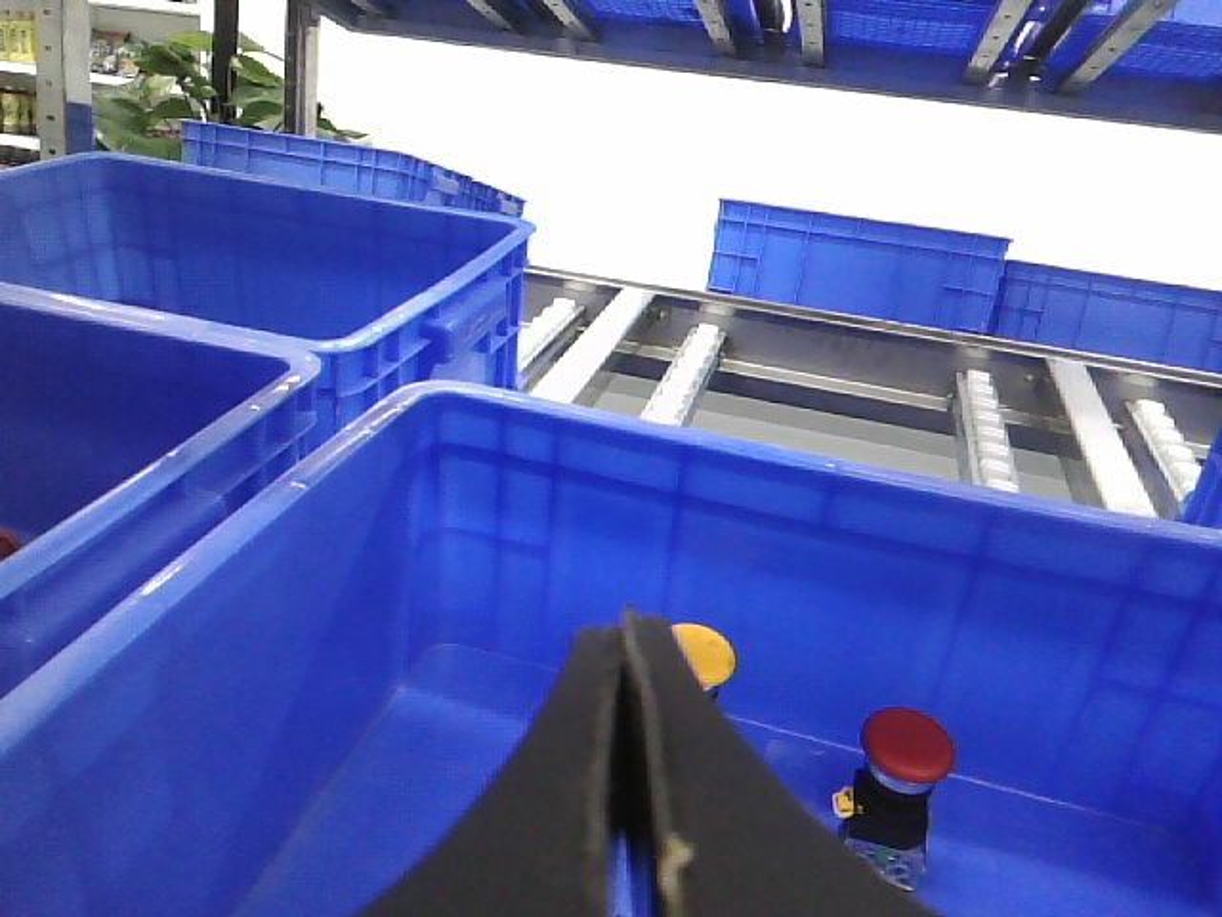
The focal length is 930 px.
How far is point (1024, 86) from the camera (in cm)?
139.2
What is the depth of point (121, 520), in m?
0.345
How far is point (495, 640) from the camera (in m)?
0.507
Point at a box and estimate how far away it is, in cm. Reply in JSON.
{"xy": [287, 715], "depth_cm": 38.0}
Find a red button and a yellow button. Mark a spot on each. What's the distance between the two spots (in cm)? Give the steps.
Red button: at (905, 744), depth ≈ 38.3 cm
Yellow button: at (711, 654), depth ≈ 41.8 cm
Difference in the image plane ≈ 8.1 cm
Depth difference = 41.8 − 38.3 = 3.5 cm
Total distance = √(difference in the image plane² + depth difference²) = √(8.1² + 3.5²) = 8.8 cm
